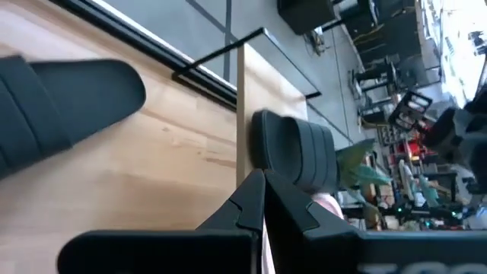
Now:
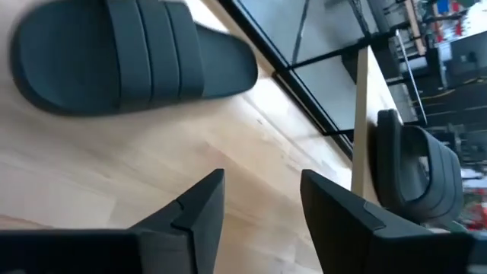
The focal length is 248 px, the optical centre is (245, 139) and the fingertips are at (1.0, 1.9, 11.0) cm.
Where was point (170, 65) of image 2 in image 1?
[17, 129]
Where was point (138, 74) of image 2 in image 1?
out of view
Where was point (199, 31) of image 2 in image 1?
[52, 70]
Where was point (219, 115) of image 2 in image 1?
[118, 138]
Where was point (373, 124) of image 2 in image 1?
[250, 122]
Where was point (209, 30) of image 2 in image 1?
[68, 63]
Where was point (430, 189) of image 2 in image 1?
[303, 168]
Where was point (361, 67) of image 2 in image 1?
[239, 66]
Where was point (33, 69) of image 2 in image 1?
out of view
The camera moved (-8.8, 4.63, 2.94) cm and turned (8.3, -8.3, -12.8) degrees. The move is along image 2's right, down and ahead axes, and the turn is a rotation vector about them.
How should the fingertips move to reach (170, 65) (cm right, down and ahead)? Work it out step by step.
Same point in image 1: (17, 129)
Lens distortion: small
Without the rotation = (17, 129) rotated by (-8.3, 8.3, 12.8) degrees = (80, 123)
Shift in x = 80 - 170 = -90 px
Pixels from centre = 80 - 245 = -165 px
Depth = (focal length * move right - pixels from centre * move ahead) / shift = (248 * (-8.8) - (-165) * 2.94) / (-90) = (-2182.4 - (-485.1)) / (-90) = -1697.3 / (-90) = 18.9 cm
Right of the camera = (x - centre x) * depth / focal length = (170 - 245) * 18.9 / 248 = -5.7 cm
Down from the camera = (y - centre y) * depth / focal length = (65 - 139) * 18.9 / 248 = -5.6 cm
From the fingertips = (right, down, depth) - fingertips = (-5.7, -5.6, 18.9) - (1.0, 1.9, 11.0) = (-6.7, -7.5, 7.9) cm
Between the fingers? no
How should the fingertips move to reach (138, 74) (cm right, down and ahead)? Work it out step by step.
Same point in image 1: out of view, so can't triangulate
Depth ≈ 17.9 cm
Right of the camera = (x - centre x) * depth / focal length = (138 - 245) * 17.9 / 248 = -7.7 cm
Down from the camera = (y - centre y) * depth / focal length = (74 - 139) * 17.9 / 248 = -4.7 cm
From the fingertips = (right, down, depth) - fingertips = (-7.7, -4.7, 17.9) - (1.0, 1.9, 11.0) = (-8.7, -6.6, 6.9) cm
Between the fingers? no
